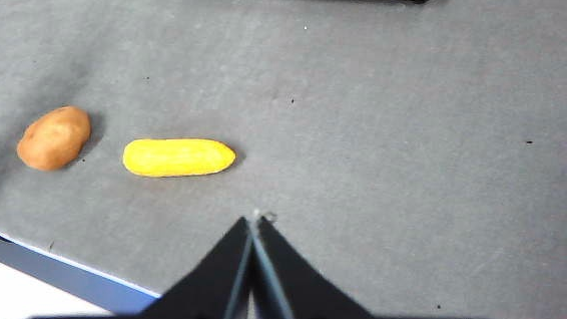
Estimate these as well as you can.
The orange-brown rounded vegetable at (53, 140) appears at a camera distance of 55cm.
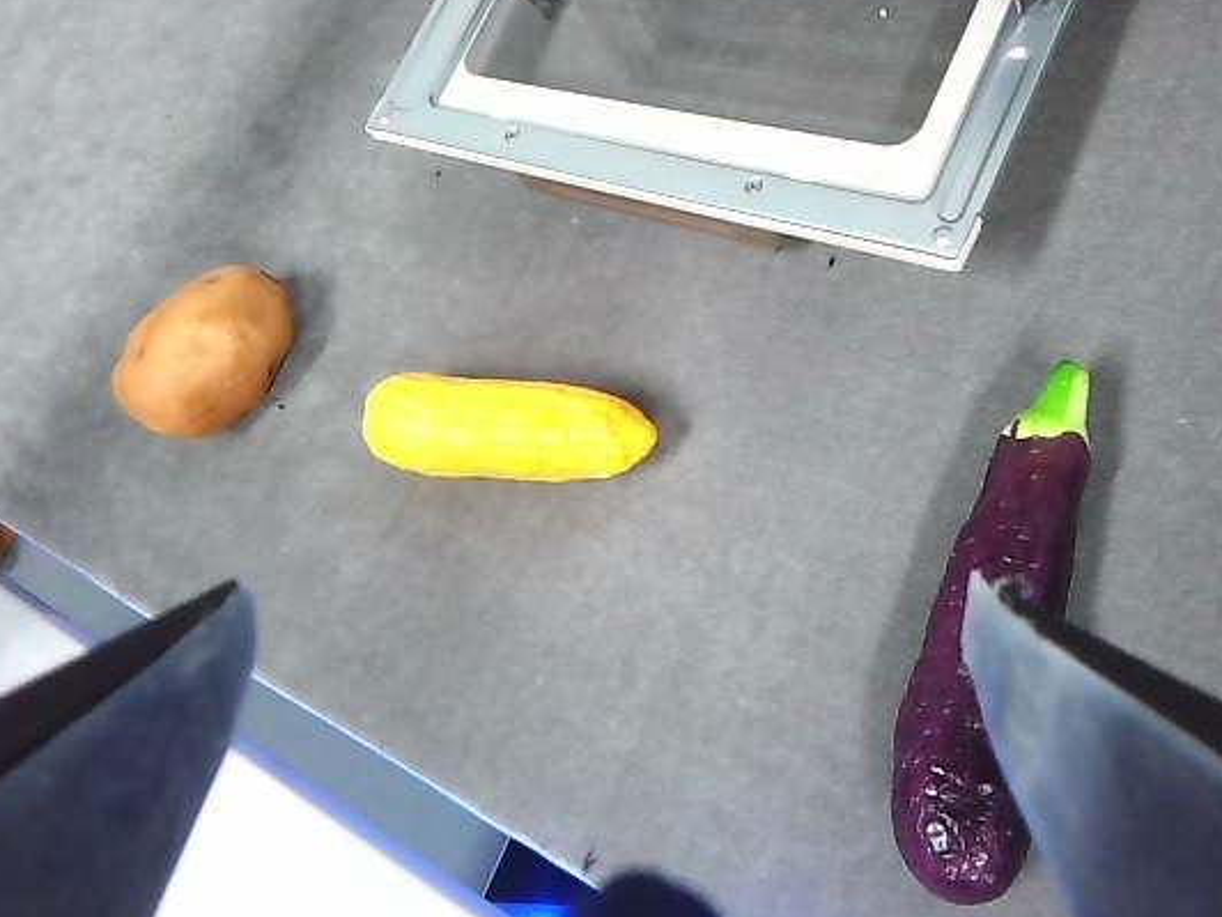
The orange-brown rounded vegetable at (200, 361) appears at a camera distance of 48cm.
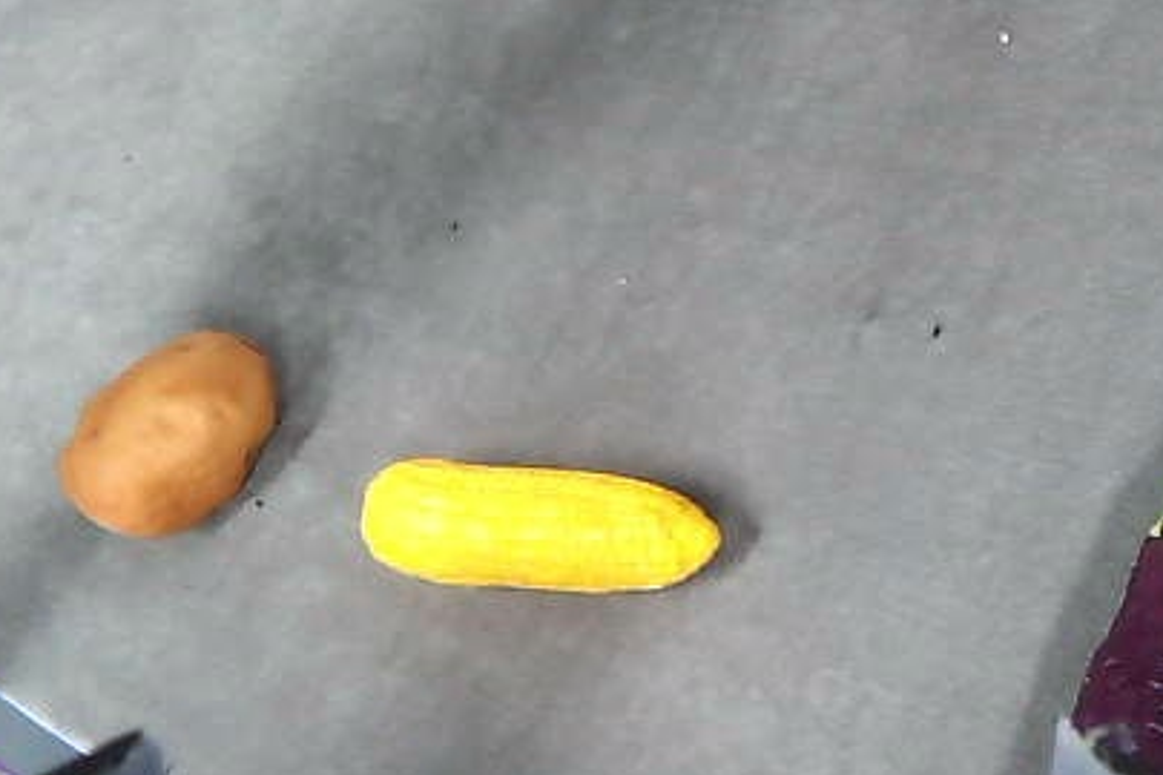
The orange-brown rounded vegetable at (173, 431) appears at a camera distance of 50cm.
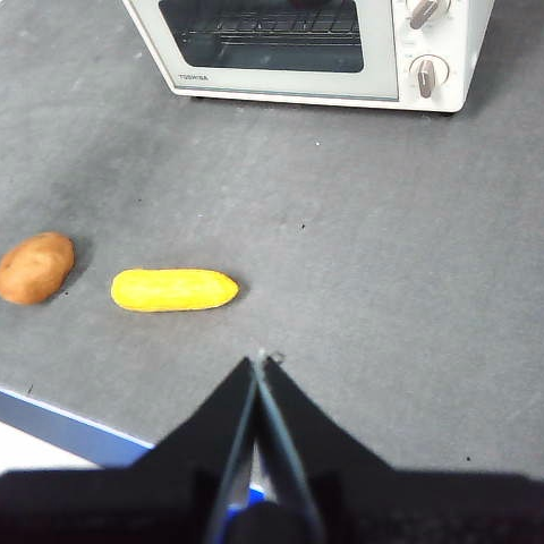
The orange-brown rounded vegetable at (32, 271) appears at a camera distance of 55cm.
